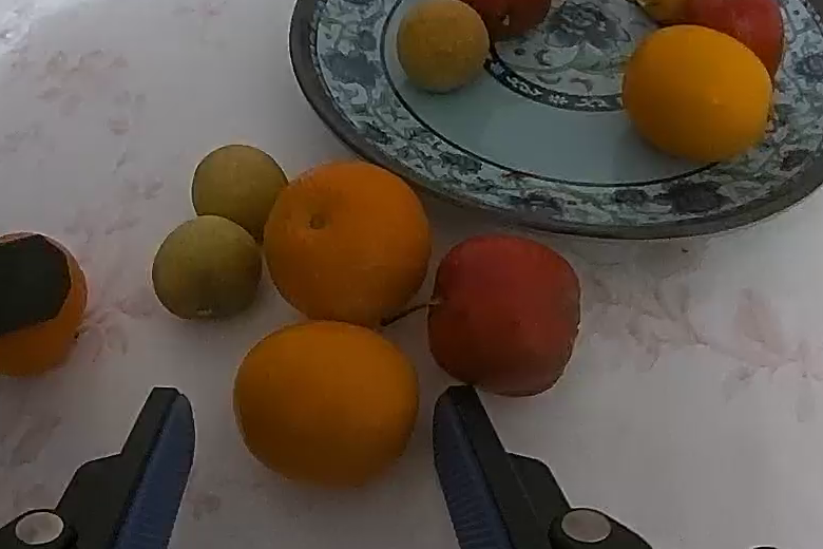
Query: Suppose the red apple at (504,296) stays put and the orange at (323,396) gets nudged toward it. Seen from the camera, does the orange at (323,396) slide right or left?
Result: right
Query: Which of the orange at (323,396) or the red apple would come nearer the other if slid rightward in the camera's view?
Result: the orange
Query: Suppose the arm on whichever side of the frame is closer handles the blue patterned plate at (539,144). Is that the right-side arm?
Result: yes
Query: Would a person facing the camera need to reach to their right to get the blue patterned plate at (539,144)?
Result: no
